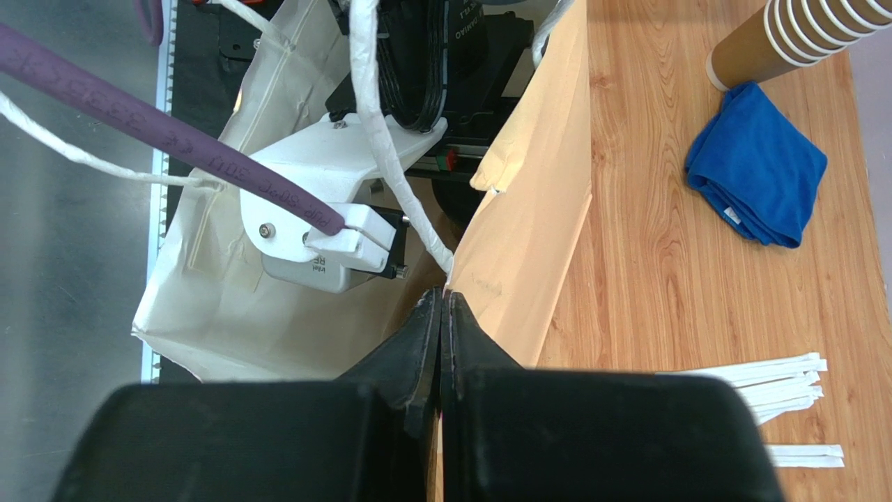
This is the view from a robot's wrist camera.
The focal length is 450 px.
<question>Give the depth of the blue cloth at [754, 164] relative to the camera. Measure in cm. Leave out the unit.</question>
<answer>52.3</answer>
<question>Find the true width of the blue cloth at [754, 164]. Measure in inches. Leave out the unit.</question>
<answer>6.8</answer>
